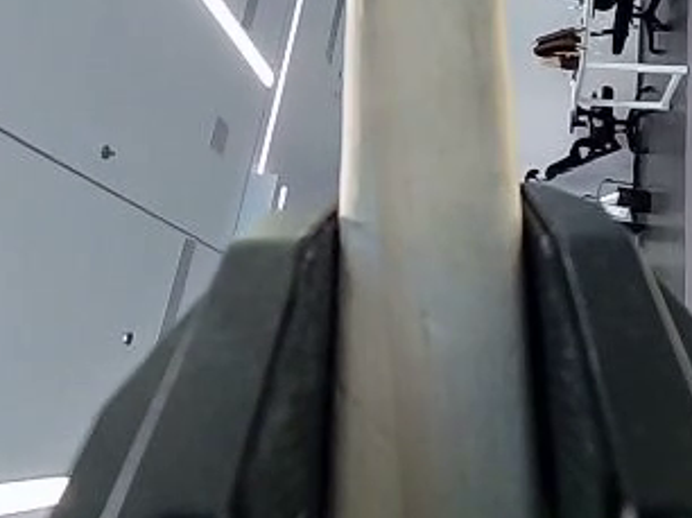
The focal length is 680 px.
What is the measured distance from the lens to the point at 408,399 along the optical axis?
0.253 ft

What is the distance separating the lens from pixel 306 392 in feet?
0.236

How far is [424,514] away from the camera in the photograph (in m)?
0.075

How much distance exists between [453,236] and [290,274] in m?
0.020

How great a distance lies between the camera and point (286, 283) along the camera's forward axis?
72mm

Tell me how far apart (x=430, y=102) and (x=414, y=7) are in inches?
0.54

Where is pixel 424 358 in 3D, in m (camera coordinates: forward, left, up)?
(0.078, -0.009, -0.011)

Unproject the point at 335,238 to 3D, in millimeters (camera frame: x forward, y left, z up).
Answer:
(83, 1, 3)

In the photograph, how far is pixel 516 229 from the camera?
80mm

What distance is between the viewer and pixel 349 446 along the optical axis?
78mm

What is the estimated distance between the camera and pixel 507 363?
0.247ft

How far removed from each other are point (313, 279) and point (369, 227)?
0.034ft

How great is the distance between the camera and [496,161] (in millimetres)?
81

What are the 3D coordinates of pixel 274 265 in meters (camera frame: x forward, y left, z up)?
(0.075, 0.007, -0.001)

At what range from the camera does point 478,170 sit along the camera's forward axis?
0.265ft
